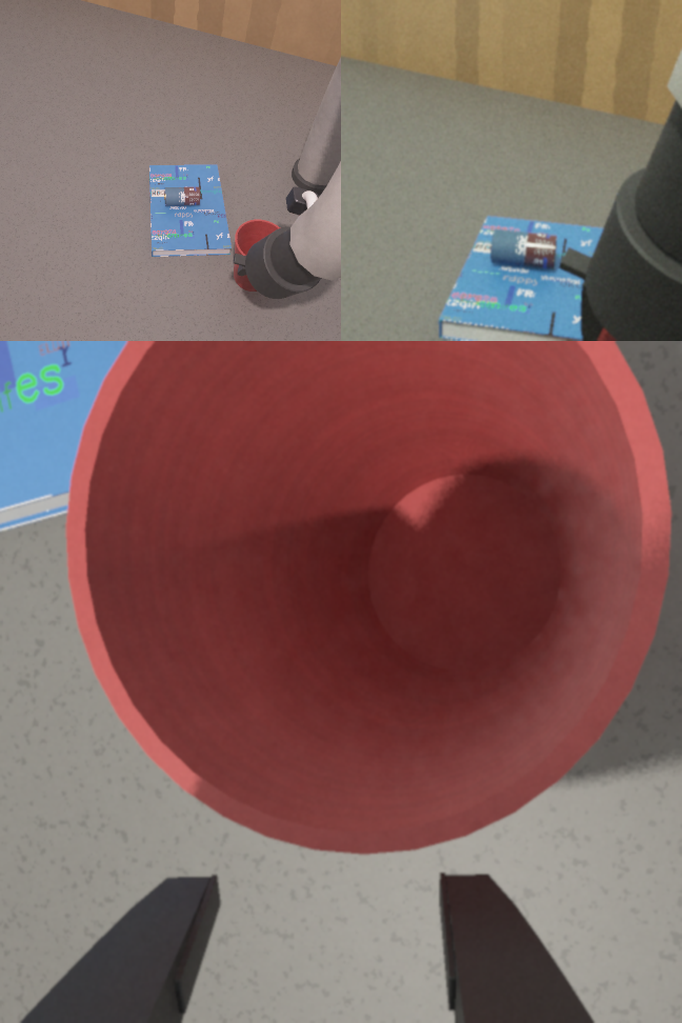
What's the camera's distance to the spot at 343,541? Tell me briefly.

Roughly 6.9 in from the viewpoint.

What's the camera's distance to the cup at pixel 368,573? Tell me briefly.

Roughly 7.5 in from the viewpoint.

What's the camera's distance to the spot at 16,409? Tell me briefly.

Roughly 7.9 in from the viewpoint.

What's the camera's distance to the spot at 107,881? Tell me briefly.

Roughly 9.2 in from the viewpoint.

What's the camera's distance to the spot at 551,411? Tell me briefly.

Roughly 4.2 in from the viewpoint.

